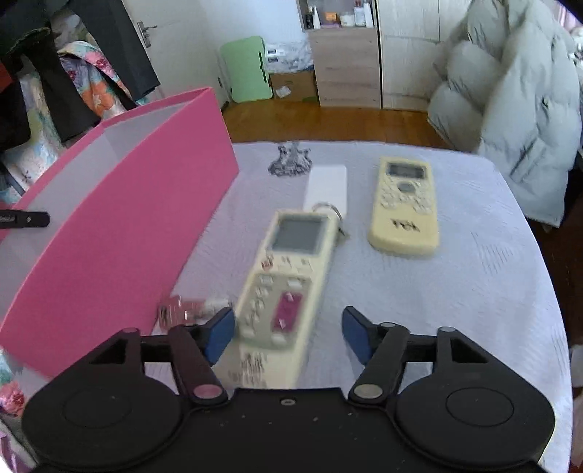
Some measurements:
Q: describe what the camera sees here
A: A black gripper reaches over a white-covered table with cream remote-like devices and an open pink box on it, with a puffy grey jacket and a wooden floor behind.
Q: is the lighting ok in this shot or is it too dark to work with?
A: Fine, bright and even
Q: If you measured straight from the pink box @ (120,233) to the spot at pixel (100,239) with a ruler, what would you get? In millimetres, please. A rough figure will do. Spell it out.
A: seventeen millimetres
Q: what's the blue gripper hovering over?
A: Gripper's black, it's over a cream remote-like device
